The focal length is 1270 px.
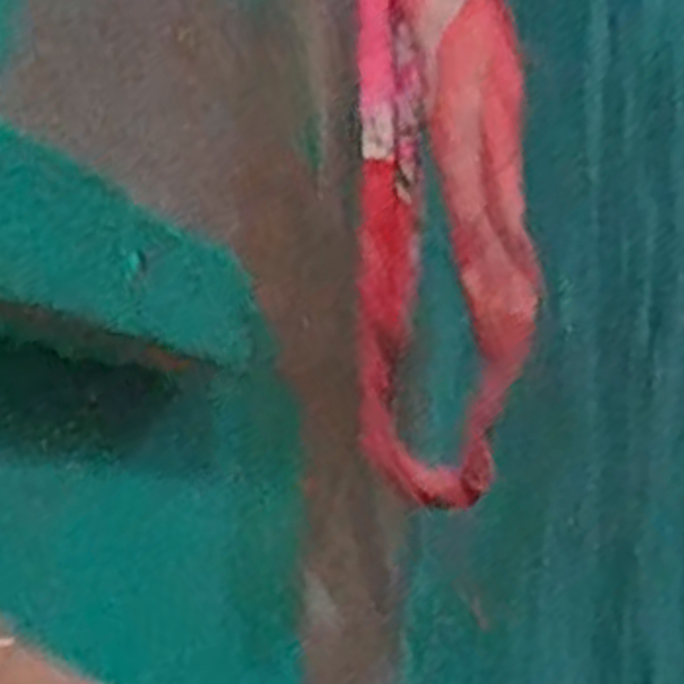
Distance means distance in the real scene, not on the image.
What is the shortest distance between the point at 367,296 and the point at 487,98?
93 millimetres

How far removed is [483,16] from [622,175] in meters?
0.09

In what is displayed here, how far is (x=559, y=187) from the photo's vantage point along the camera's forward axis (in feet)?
1.86

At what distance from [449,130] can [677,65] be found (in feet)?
0.34

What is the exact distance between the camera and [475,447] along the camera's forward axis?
1.615 feet

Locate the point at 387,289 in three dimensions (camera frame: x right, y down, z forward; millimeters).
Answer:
(19, -22, 531)

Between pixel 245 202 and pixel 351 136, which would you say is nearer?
pixel 245 202

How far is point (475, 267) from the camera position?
1.713ft

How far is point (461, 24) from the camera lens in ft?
1.71

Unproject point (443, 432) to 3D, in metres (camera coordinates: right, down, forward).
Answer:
(0.042, 0.037, 0.525)

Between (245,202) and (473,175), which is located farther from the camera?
(473,175)

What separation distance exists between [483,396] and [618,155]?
111 mm

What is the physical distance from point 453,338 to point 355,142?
91 mm

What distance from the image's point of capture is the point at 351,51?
53.8 cm

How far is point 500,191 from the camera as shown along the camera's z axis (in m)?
0.51

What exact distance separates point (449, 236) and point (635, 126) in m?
0.09

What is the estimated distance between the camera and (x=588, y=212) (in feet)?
1.80

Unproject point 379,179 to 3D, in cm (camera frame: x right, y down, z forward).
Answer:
(1.6, -6.8, 53.1)

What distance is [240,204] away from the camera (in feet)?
1.52

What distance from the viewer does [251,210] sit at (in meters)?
0.47
